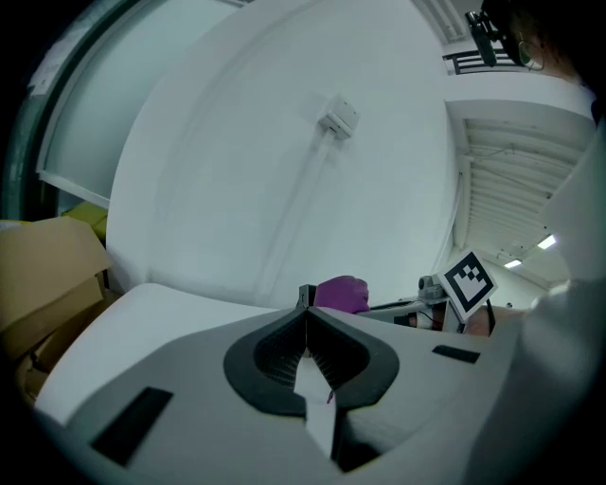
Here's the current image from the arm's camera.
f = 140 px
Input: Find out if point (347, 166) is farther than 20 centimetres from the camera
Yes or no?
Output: Yes
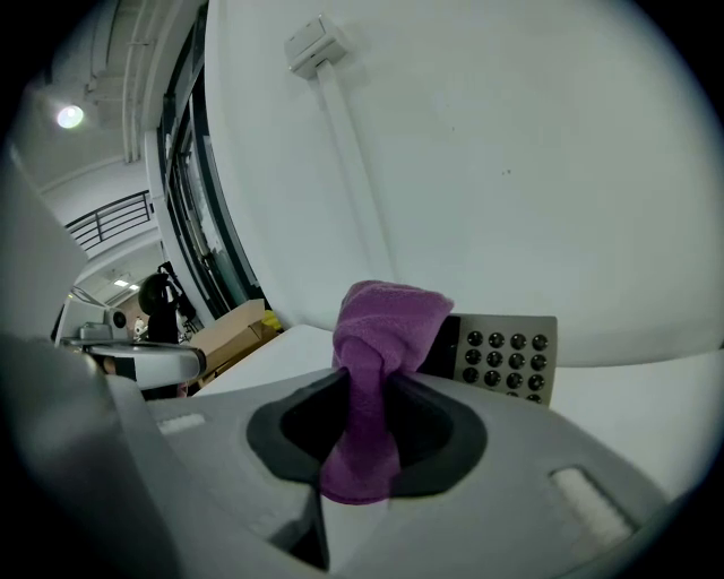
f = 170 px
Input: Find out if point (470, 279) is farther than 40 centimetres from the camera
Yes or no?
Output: No
